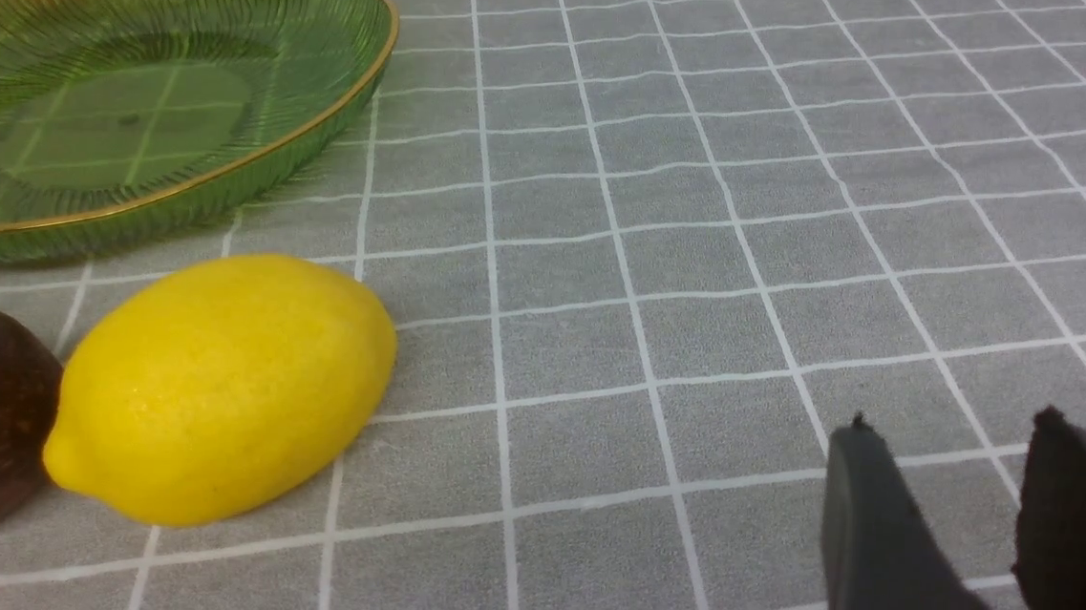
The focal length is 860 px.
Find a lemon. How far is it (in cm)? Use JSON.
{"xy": [223, 387], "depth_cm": 21.2}
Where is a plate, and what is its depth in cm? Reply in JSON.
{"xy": [193, 40], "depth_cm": 44.0}
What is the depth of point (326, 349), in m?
0.231
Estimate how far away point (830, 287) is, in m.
0.311
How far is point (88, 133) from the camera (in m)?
0.381
